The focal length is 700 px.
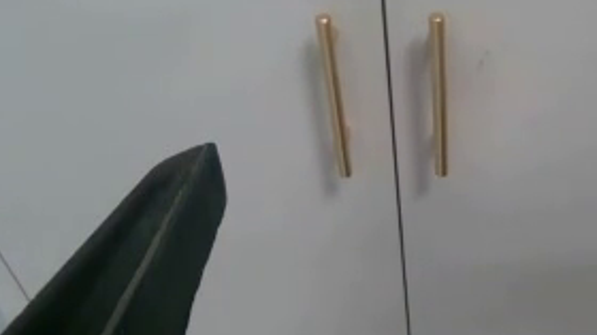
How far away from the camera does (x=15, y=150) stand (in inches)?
23.98

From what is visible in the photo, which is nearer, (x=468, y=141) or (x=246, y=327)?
(x=468, y=141)

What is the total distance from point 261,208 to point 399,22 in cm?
22.0

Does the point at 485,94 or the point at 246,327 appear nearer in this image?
the point at 485,94

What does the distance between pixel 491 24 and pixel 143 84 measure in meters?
0.26

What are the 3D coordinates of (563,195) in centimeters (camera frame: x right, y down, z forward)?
(23.0, 2.4, 56.7)

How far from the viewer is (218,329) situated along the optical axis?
735 millimetres

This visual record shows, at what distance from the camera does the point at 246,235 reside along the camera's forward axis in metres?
0.64

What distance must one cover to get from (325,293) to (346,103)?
231 mm

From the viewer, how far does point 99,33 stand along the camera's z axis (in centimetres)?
52.2

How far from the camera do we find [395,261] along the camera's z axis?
2.106 feet

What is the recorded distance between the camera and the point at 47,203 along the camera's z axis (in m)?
0.65

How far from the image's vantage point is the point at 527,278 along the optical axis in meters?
0.64

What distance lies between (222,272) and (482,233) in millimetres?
252

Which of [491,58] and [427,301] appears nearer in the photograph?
[491,58]

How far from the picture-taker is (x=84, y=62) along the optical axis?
542 millimetres

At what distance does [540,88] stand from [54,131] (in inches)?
15.22

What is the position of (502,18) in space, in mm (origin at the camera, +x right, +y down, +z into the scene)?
(142, -105, 466)

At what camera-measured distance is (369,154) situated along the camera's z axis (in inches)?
22.16

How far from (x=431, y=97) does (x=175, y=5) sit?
19.4 centimetres

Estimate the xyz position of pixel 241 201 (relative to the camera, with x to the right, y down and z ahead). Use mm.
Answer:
(-48, 31, 615)
